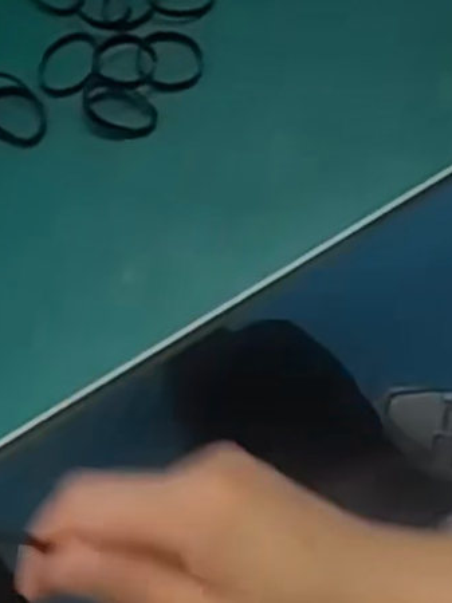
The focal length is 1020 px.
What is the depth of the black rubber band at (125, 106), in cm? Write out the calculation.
Opposite edges: (82, 103), (158, 121)
Real span ≈ 3.0 cm
Apparent span = sqrt((158 - 82)^2 + (121 - 103)^2) = 78 px
Depth = focal length * real span / apparent span = 1020 * 3.0 / 78 = 39.2 cm
